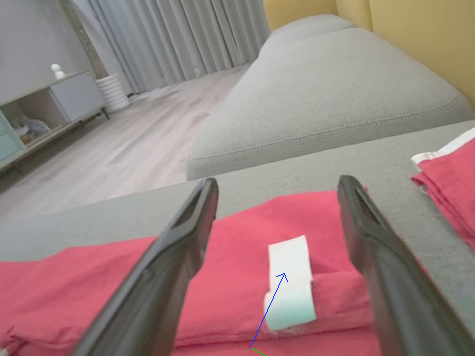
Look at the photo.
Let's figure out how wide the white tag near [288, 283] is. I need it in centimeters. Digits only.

2.4

